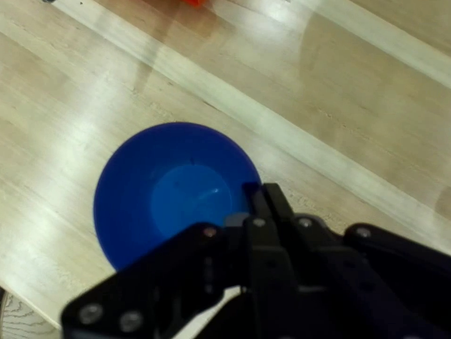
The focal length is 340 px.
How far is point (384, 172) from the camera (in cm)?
32.3
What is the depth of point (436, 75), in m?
0.33
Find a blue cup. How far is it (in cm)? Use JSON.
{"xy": [190, 197], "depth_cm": 19.7}
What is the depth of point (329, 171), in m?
0.33
